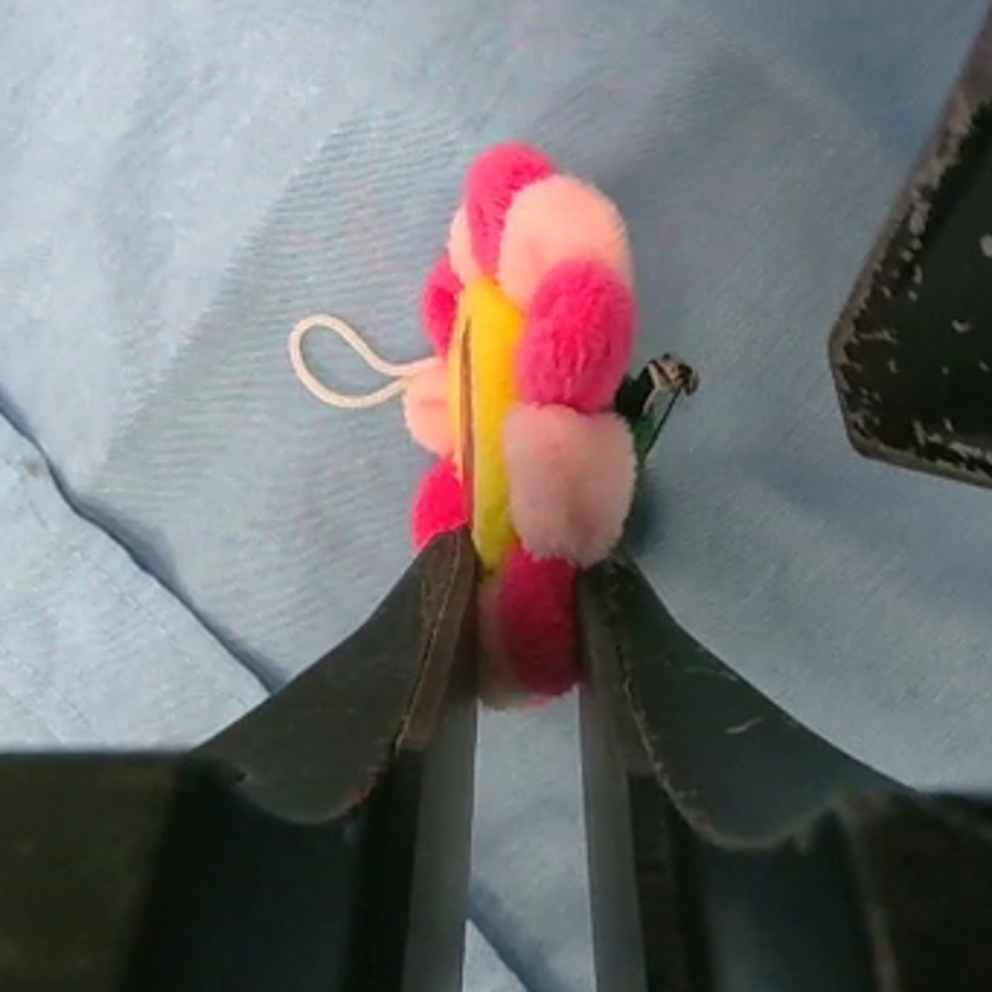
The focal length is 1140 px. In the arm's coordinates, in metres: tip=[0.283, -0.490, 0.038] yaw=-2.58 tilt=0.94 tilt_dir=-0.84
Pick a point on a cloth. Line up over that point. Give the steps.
Cloth: pixel (56, 56)
Spot straight below the gripper: (549, 554)
Offset right in the picture ≈ -0.079 m
Offset up in the picture ≈ 0.078 m
Picture right, in the arm's axes = (cos(yaw), sin(yaw)) = (cos(-2.58), sin(-2.58)) = (-0.846, -0.533)
Picture up, in the arm's axes = (-sin(yaw), cos(yaw)) = (0.533, -0.846)
Move = offset right × picture right + offset up × picture up = -0.079 × (-0.846, -0.533) + 0.078 × (0.533, -0.846) = (0.108, -0.024) m
Goal = tip + move = (0.283, -0.490) + (0.108, -0.024) = (0.391, -0.514) m
Length of the move = √(0.108² + (-0.024)²) = 0.111 m
Lined up already (within 0.02 m)? 0.111 ≥ 0.02, so no
